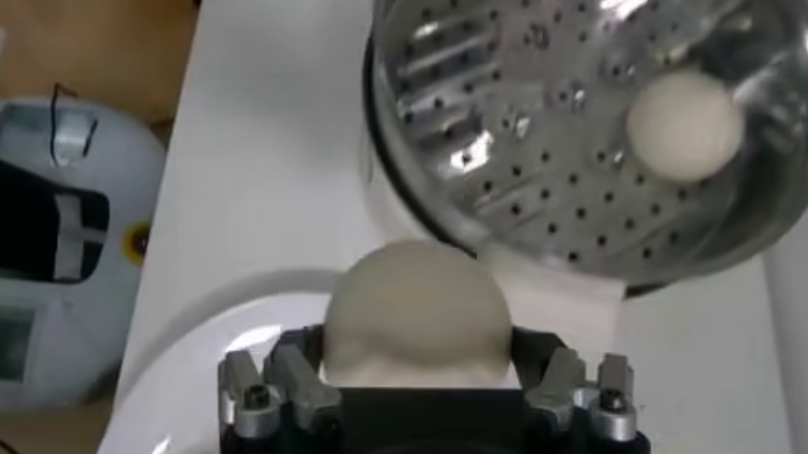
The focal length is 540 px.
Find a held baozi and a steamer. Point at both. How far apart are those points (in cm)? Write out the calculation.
Held baozi: pixel (417, 315), depth ≈ 21.9 cm
Steamer: pixel (517, 171), depth ≈ 37.5 cm
Gap across the image ≈ 10.4 cm
Depth gap = 37.5 - 21.9 = 15.6 cm
Distance = √(gap across the image² + depth gap²) = √(10.4² + 15.6²) = 18.7 cm
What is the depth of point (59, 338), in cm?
91.6
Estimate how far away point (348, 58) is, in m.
0.549
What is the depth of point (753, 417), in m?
0.484
